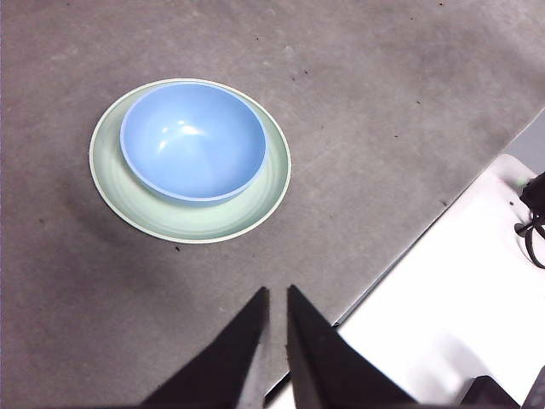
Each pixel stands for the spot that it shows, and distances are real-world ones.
I'd like to know the distance between the spot at x=215, y=282 and the spot at x=409, y=280. No need to be exact. Tell me briefly.
Answer:
20 centimeters or so.
What distance is the spot at x=352, y=20 from the camera at? No need to be exact. Tell me briefly.
Answer:
Depth: 60 centimeters.
what is distance of the spot at x=482, y=83 to the camera
No need to be exact. Answer in a sentence.
Answer:
It's 60 centimeters away.
Say how much deeper the spot at x=458, y=72 sits than the spot at x=484, y=337. No need to be exact. Tell me briefly.
Answer:
Something like 20 centimeters.
What is the distance between the spot at x=458, y=72 and the spot at x=29, y=43, measured point to point? No need to be exact. Tell me briefly.
Answer:
Straight line: 59 centimeters.
Of the spot at x=29, y=43 and the spot at x=215, y=282, which has the smaller depth? Tell me briefly.
Answer:
Looks like the spot at x=215, y=282.
